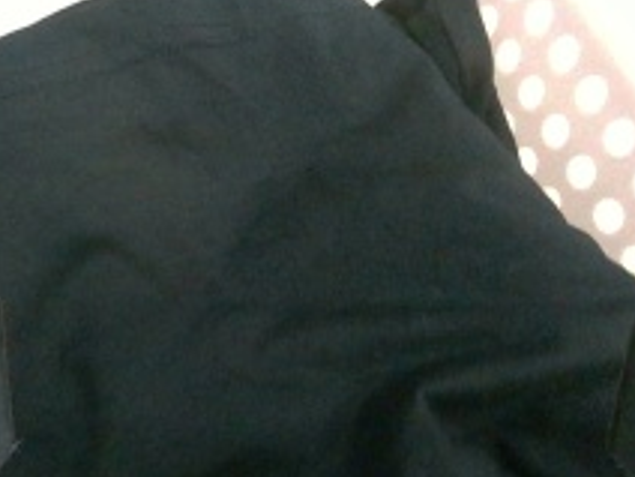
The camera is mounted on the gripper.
Depth of the spot @ 630,184 from the viewer? I need it in cm. Just the number.
18.2
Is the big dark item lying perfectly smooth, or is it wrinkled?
It is wrinkled, with soft creases running across it.
which is nearer, point 130,349 or point 79,4
point 130,349
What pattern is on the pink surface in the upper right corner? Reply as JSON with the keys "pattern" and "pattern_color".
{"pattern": "polka dots", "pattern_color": "white"}
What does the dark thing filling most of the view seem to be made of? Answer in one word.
Fabric
